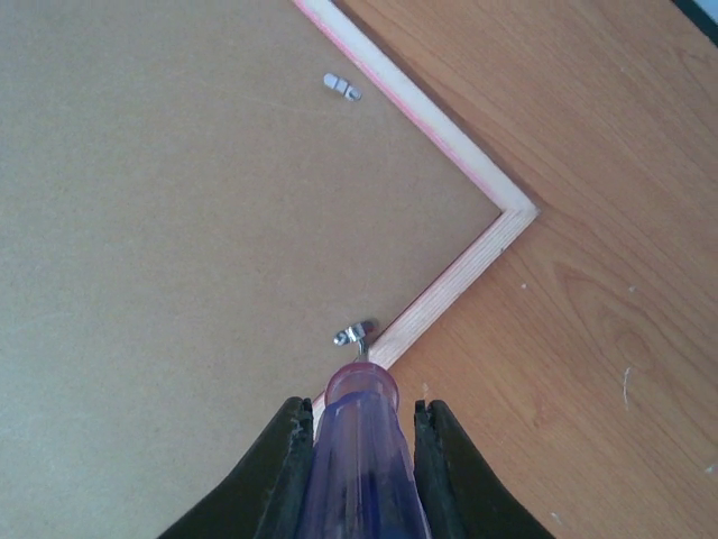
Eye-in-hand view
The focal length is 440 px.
estimated 3D distance, the spot at pixel (126, 311) to the spot at pixel (109, 163): 84 mm
the spot at pixel (126, 311) range from camera: 235 mm
the spot at pixel (379, 56) depth (from camera): 267 mm
d(the spot at pixel (447, 383), the spot at pixel (426, 182)): 118 mm
the spot at pixel (109, 163) observed depth: 244 mm
